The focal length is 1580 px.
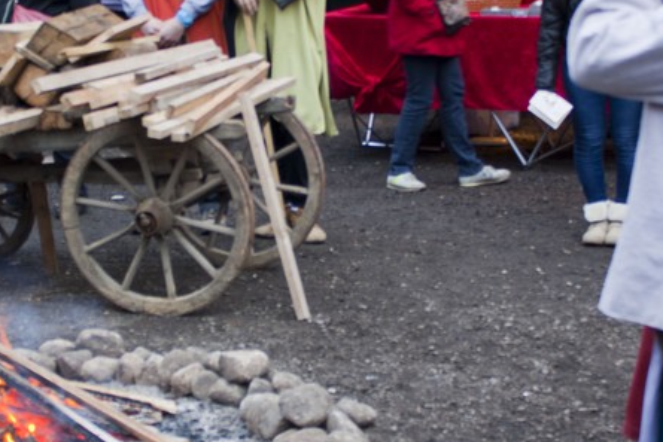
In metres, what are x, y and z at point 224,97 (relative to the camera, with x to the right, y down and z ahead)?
(-0.42, -0.49, 6.22)

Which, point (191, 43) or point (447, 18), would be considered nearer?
point (191, 43)

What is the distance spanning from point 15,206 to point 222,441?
2.78 metres

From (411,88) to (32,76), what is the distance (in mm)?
2943

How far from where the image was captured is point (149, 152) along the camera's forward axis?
20.9 feet

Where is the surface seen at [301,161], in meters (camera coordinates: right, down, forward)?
(-0.14, -0.28, 7.42)

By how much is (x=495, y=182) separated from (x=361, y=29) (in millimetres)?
1443

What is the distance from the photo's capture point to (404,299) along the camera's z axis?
6729 millimetres

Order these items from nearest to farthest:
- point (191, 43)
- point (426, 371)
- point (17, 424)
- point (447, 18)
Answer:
1. point (17, 424)
2. point (426, 371)
3. point (191, 43)
4. point (447, 18)

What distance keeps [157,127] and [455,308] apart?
1.50 metres

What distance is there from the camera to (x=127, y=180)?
649 centimetres

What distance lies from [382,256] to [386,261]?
0.30ft

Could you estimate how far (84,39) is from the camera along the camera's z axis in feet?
21.0

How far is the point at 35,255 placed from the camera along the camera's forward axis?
297 inches

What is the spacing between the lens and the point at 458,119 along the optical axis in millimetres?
8851

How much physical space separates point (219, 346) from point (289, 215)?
1529 mm

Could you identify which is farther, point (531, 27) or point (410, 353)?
point (531, 27)

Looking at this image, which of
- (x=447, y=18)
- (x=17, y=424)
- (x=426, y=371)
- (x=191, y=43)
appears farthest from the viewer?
(x=447, y=18)

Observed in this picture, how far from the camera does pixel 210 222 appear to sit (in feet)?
21.1

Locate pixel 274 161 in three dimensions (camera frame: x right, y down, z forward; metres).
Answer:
(-0.25, -0.27, 7.09)

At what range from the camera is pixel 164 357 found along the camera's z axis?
220 inches

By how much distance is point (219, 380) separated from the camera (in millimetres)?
5355

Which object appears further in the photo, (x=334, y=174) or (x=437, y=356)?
(x=334, y=174)
